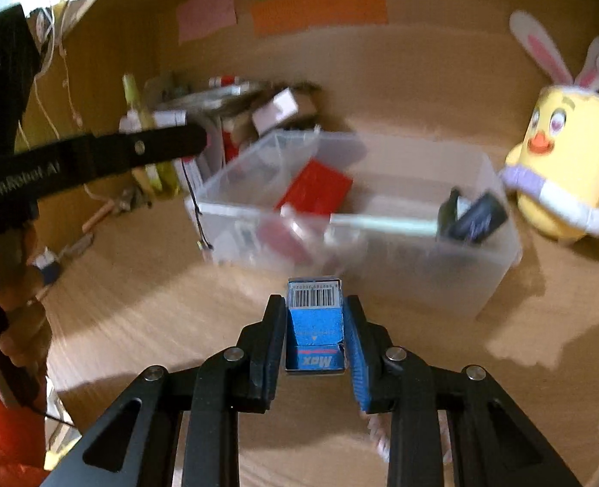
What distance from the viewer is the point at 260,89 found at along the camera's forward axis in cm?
33.4

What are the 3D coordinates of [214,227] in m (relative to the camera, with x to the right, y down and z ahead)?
(-0.075, -0.014, 0.228)

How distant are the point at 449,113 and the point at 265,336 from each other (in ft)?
1.21

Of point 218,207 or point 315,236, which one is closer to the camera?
point 315,236

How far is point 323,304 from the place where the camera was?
0.394 ft

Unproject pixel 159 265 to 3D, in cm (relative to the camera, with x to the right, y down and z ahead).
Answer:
(-16.5, 2.6, 28.3)

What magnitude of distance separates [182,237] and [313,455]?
28.4cm

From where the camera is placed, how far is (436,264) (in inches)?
6.05

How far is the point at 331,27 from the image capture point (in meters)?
0.28

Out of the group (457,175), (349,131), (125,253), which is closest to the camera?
(457,175)

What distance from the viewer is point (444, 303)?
6.96 inches

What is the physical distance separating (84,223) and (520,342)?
0.64 metres

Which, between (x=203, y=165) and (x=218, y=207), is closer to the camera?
(x=218, y=207)

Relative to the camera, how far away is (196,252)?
29.1 centimetres

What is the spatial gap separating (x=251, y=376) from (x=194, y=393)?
0.02 metres

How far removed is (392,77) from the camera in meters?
0.30

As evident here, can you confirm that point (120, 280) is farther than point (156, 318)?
Yes

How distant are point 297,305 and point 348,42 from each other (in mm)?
359

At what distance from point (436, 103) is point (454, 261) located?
271 mm

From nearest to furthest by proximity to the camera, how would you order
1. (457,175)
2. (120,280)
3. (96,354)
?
(96,354)
(457,175)
(120,280)

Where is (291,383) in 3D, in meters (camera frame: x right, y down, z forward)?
(-0.006, 0.098, 0.167)

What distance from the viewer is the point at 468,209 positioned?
0.16 m

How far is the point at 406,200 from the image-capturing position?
0.30 meters
